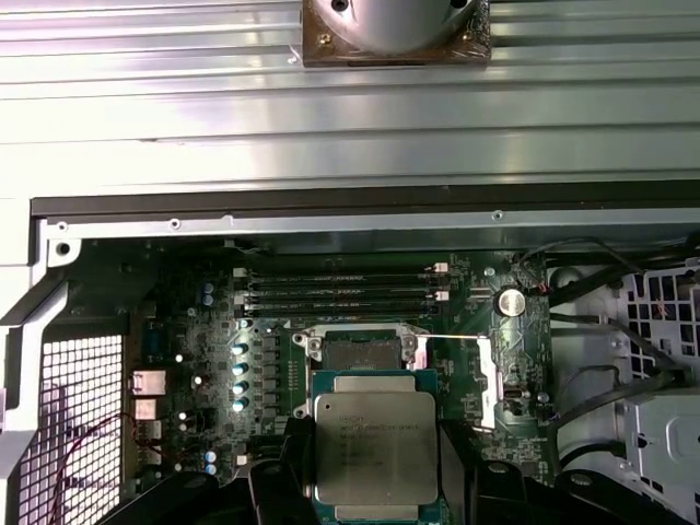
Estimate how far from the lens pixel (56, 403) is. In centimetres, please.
23
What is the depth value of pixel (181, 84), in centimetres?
37
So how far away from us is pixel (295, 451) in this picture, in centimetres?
13
